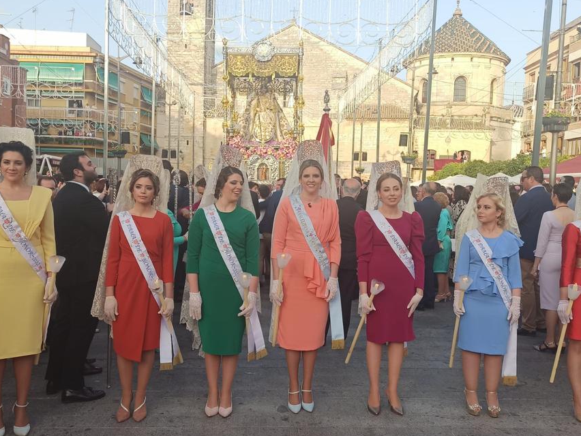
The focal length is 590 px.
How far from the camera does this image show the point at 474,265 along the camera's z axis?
4460 mm

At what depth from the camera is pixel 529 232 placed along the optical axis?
717cm

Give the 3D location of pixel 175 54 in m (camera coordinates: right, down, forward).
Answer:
(-7.49, -10.68, 38.34)

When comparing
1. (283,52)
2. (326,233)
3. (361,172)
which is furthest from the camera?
(361,172)

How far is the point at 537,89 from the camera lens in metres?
12.4

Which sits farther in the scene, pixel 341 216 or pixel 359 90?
pixel 359 90

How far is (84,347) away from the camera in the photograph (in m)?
4.75

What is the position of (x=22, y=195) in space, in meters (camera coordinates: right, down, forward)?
(-1.85, -0.16, 4.07)

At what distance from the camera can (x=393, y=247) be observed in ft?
14.7

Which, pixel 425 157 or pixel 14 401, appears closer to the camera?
pixel 14 401

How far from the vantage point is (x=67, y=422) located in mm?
4306

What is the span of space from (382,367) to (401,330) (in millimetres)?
1405

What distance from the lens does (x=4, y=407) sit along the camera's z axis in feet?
15.0

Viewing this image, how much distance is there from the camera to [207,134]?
143ft

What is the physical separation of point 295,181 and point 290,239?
534 millimetres

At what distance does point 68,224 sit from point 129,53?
1471 cm

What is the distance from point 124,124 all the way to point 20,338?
42086 millimetres

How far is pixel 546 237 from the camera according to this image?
623 cm

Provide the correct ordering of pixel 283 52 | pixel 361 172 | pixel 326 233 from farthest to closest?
pixel 361 172, pixel 283 52, pixel 326 233

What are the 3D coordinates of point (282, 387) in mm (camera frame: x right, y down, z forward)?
(-68, 1478, 5127)

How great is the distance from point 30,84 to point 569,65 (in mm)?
32588

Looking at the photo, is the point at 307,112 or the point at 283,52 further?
the point at 307,112

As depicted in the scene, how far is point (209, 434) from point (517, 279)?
100 inches
